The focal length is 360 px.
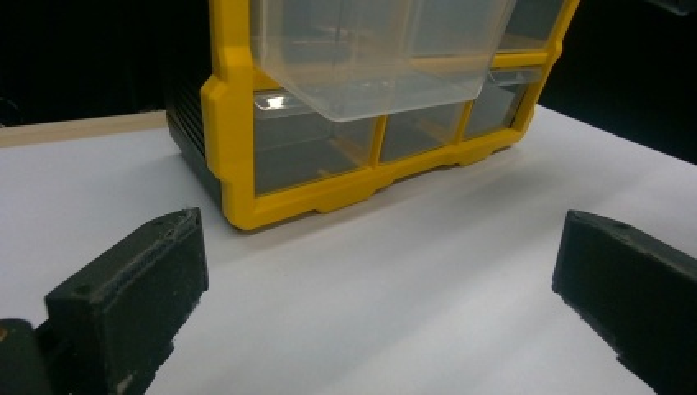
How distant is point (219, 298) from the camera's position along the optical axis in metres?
0.22

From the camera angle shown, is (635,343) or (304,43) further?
(304,43)

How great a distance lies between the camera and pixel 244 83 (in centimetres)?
19.7

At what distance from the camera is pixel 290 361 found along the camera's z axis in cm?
19.4

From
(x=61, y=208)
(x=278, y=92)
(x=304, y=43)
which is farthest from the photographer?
(x=61, y=208)

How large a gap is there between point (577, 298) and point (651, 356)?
0.02 m

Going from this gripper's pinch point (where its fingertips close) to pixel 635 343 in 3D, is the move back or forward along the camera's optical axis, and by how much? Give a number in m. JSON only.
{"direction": "back", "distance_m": 0.047}

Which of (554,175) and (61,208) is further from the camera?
(554,175)

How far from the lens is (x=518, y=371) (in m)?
0.21

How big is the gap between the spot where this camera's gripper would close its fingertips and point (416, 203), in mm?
226

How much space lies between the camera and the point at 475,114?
39.2 centimetres

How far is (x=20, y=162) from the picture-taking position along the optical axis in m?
0.30

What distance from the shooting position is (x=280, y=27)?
17.3cm

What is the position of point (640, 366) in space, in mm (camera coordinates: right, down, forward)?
(55, 32, 66)

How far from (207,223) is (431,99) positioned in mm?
188

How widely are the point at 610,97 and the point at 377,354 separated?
3.390ft

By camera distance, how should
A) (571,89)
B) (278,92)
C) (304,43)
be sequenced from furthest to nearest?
(571,89) → (278,92) → (304,43)

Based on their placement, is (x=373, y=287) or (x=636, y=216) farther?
(x=636, y=216)

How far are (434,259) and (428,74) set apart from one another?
0.477 feet

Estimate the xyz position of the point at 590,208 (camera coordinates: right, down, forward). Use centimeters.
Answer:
(25.1, 1.1, 36.7)

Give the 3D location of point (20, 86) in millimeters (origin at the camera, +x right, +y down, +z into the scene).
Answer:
(-969, -329, 1047)

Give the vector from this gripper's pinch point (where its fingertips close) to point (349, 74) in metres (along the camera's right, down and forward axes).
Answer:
(-0.009, -0.060, 0.040)

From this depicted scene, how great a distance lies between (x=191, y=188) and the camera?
0.30 metres

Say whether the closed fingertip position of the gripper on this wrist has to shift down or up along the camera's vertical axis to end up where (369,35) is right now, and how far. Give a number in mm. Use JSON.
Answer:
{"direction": "up", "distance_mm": 77}

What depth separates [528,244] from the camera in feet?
1.00

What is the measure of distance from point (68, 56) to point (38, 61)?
0.07m

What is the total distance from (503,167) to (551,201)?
0.07 metres
